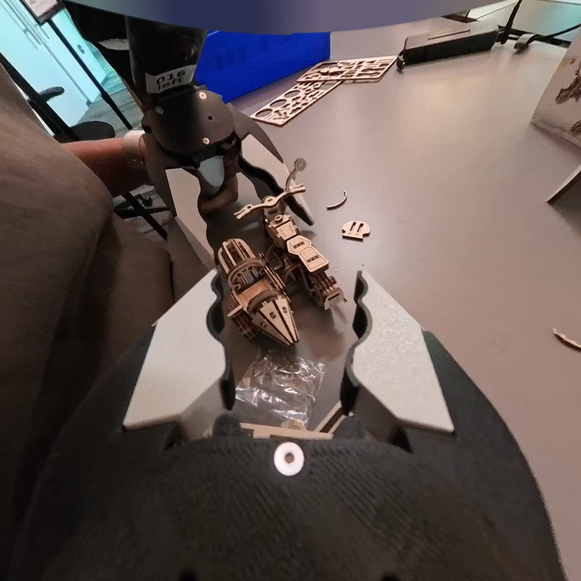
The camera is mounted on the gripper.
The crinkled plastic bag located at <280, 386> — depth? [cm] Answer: approx. 18.0 cm
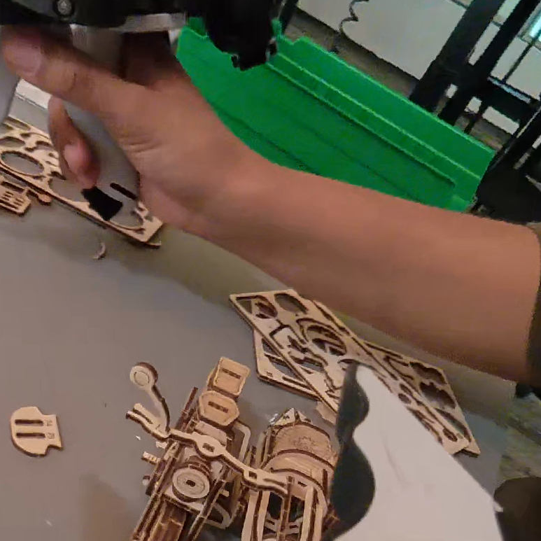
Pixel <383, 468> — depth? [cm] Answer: approx. 9.6 cm
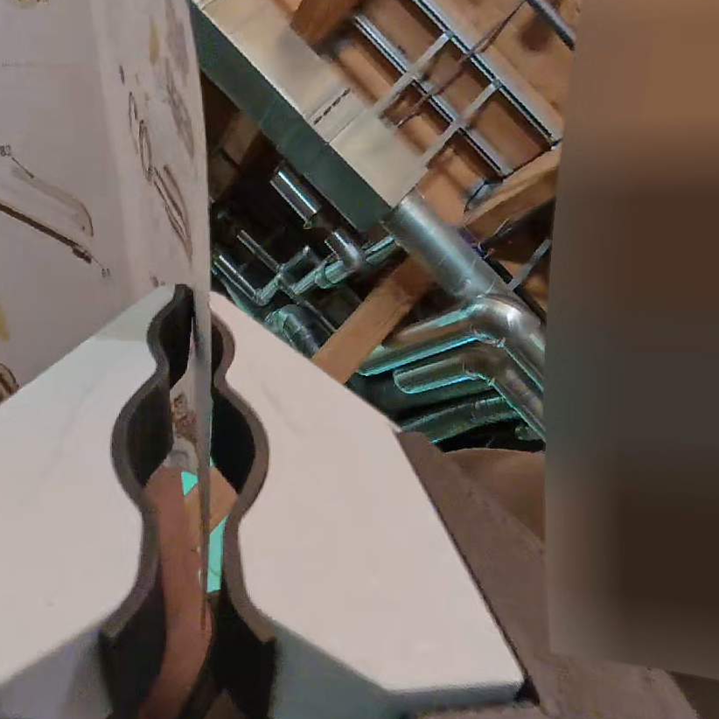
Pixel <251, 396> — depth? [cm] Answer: approx. 10.1 cm
